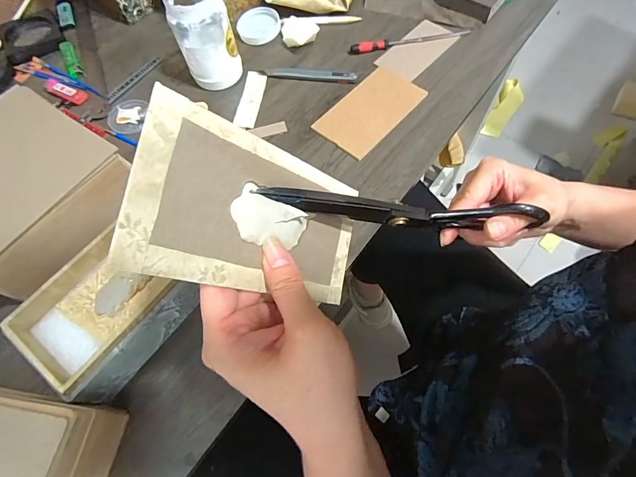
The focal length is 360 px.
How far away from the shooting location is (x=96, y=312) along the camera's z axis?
367 mm

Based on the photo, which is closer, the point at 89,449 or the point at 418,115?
the point at 89,449

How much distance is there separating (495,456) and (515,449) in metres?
0.015

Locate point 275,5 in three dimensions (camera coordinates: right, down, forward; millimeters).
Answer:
(-71, -389, 603)

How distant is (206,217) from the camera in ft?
0.628

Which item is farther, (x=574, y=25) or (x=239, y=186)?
(x=574, y=25)

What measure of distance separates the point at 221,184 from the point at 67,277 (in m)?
0.271

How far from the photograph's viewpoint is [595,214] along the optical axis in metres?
0.327

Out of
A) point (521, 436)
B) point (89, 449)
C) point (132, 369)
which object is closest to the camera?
point (521, 436)

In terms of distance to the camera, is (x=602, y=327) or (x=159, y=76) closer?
(x=602, y=327)

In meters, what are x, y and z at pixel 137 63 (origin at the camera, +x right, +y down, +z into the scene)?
(-0.295, -0.287, 0.598)

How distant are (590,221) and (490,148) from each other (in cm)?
116.3

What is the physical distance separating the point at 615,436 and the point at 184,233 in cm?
23.9

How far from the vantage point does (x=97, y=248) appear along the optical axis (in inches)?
14.89

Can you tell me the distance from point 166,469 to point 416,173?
1.405 feet

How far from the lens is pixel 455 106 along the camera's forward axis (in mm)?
518

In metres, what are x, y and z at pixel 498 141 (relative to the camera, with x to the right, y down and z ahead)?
(0.695, -0.375, 1.372)

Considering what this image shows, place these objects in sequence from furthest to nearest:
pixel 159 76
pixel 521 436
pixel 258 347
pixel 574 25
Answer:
pixel 574 25
pixel 159 76
pixel 521 436
pixel 258 347

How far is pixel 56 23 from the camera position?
2.043 ft

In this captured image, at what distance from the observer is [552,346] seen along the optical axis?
0.250 m

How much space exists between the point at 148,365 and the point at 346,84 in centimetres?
45.7

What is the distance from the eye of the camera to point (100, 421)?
1.038 ft

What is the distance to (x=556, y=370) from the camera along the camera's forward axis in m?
0.236
